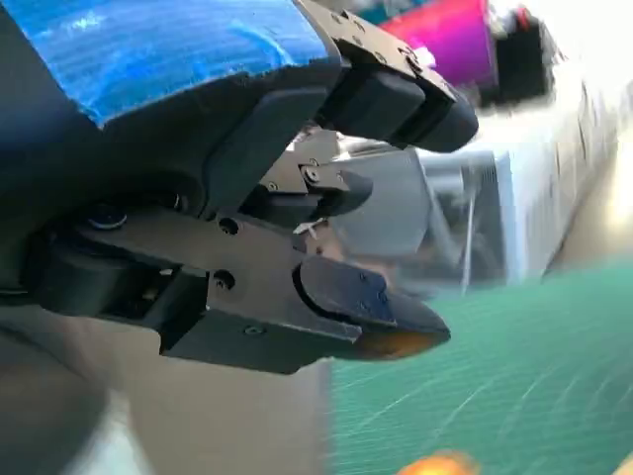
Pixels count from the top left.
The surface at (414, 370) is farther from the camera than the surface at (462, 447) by 9.0 cm.
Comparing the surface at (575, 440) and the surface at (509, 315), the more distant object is the surface at (509, 315).
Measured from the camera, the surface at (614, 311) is 36.8 cm away.
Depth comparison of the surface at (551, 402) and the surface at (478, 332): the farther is the surface at (478, 332).
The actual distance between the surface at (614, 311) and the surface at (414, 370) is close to 20.1 cm.
